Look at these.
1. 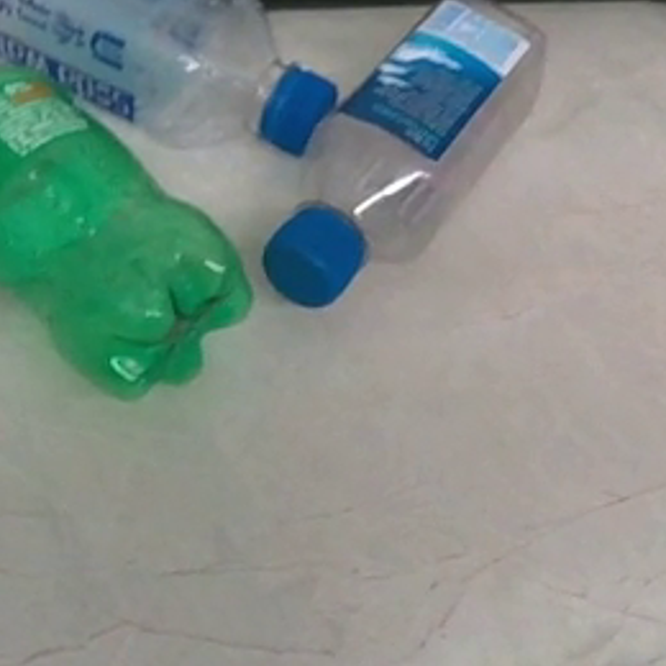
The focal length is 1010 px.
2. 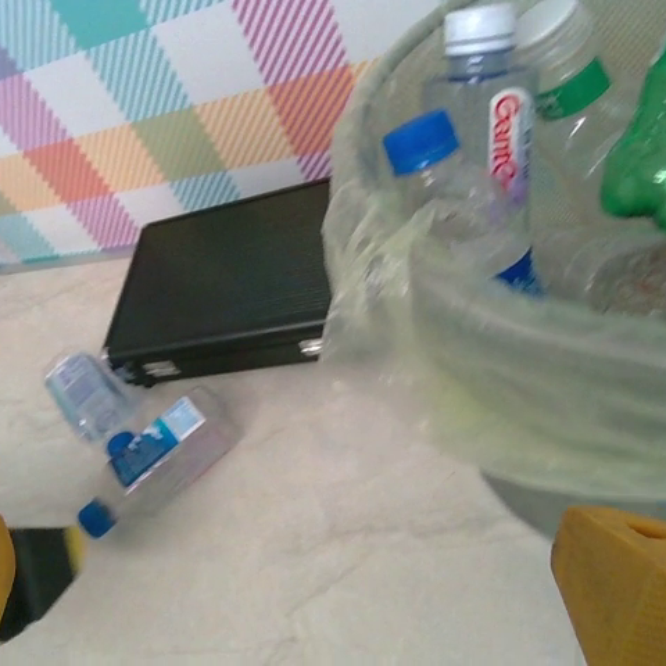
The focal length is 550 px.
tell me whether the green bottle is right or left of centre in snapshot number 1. left
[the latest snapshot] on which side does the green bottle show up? right
